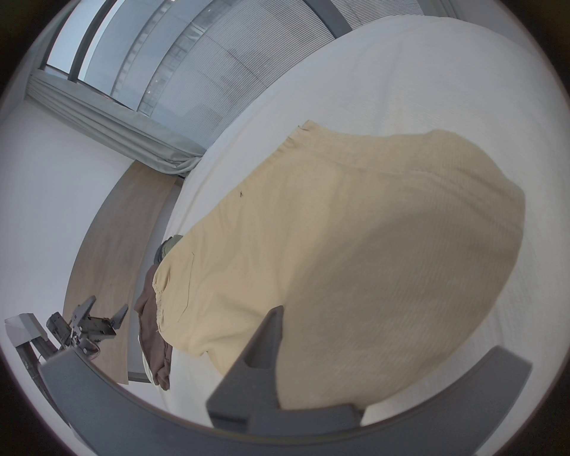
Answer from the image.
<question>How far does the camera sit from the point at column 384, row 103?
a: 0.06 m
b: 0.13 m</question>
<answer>b: 0.13 m</answer>
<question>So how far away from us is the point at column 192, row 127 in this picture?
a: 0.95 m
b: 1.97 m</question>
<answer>a: 0.95 m</answer>
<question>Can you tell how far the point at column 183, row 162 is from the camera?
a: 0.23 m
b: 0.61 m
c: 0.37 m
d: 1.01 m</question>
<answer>d: 1.01 m</answer>
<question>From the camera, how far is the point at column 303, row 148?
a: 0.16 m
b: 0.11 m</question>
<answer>a: 0.16 m</answer>
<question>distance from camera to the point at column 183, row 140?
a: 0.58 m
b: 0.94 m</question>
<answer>b: 0.94 m</answer>
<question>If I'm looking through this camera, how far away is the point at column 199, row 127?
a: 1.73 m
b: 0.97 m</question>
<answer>b: 0.97 m</answer>
